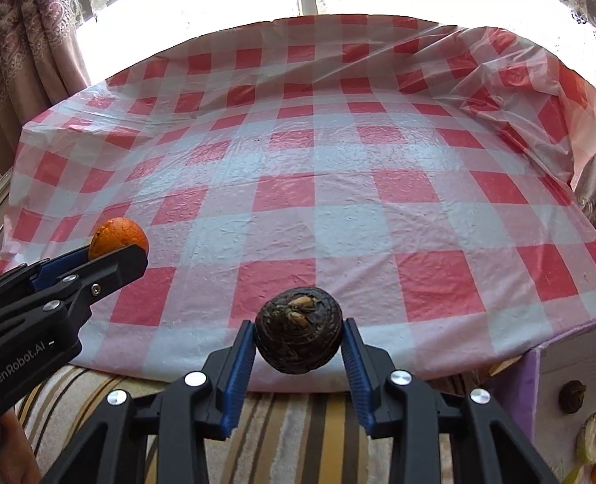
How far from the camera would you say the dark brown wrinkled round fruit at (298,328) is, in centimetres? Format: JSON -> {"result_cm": 10.5}
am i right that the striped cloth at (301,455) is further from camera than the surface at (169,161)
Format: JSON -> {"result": false}
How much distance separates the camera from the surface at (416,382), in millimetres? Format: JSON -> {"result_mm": 70}
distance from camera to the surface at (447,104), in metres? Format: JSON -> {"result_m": 0.388}
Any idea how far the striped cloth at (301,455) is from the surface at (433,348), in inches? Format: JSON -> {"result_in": 3.7}
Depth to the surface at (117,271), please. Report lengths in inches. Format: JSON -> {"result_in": 4.3}
